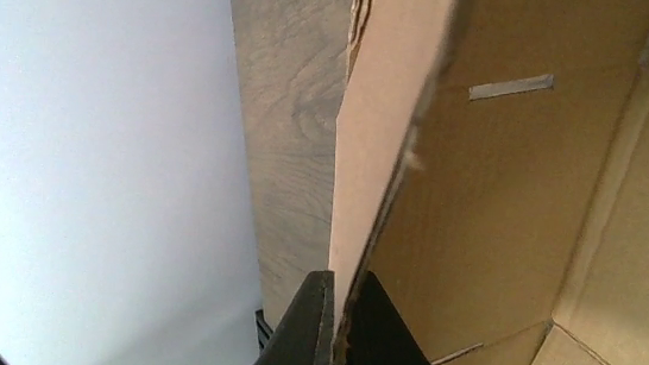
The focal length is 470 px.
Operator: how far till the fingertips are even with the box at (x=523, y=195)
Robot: Estimated 5.1 centimeters.
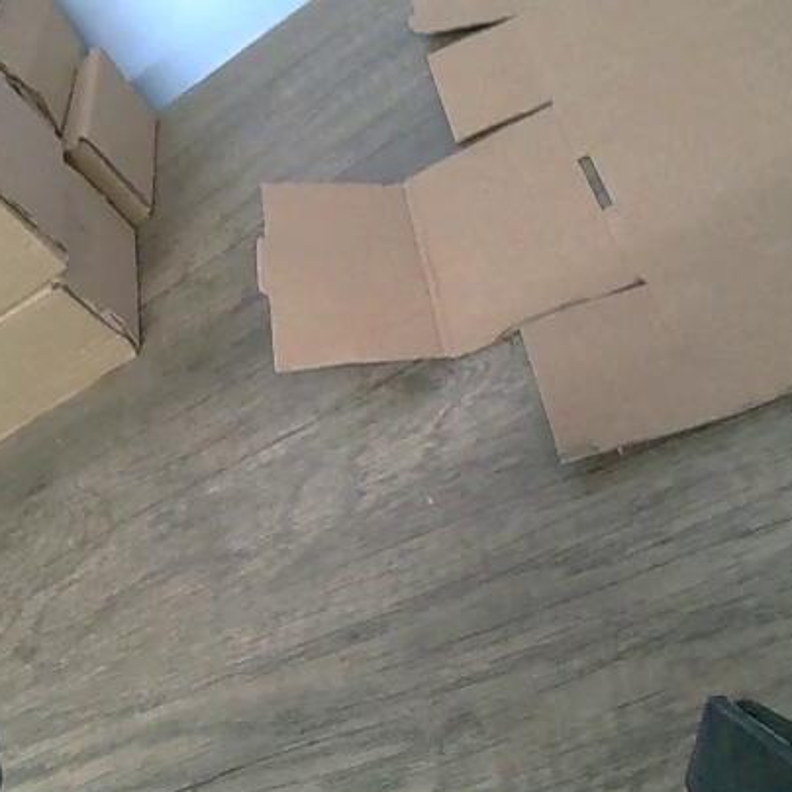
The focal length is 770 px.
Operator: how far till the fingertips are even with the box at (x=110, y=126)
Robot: Estimated 36.9 centimeters.
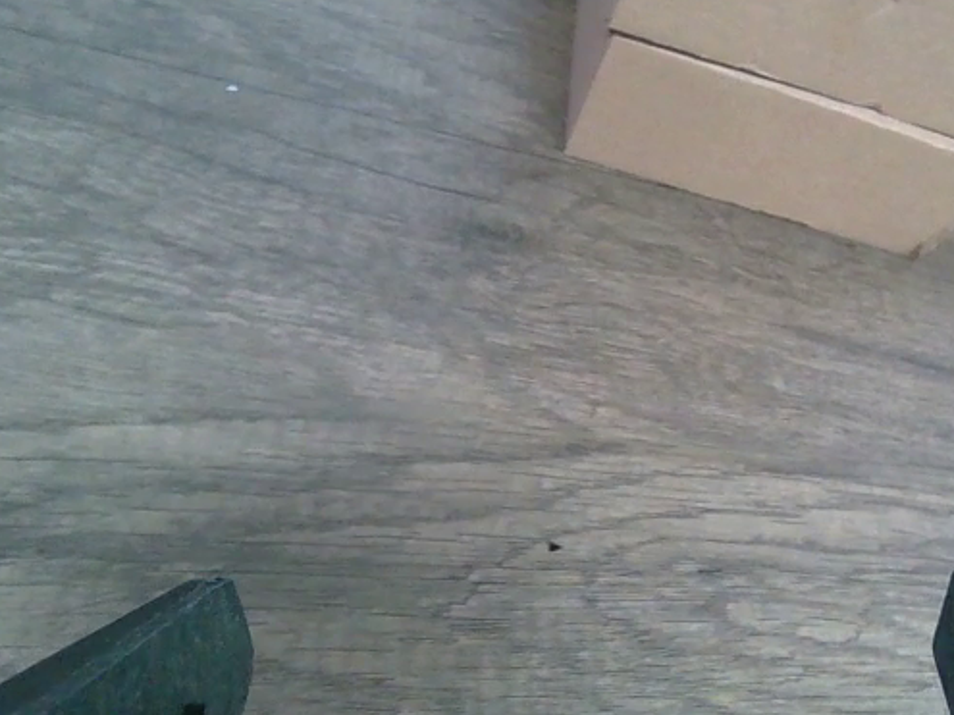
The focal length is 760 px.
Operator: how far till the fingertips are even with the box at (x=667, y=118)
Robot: Estimated 24.5 centimeters.
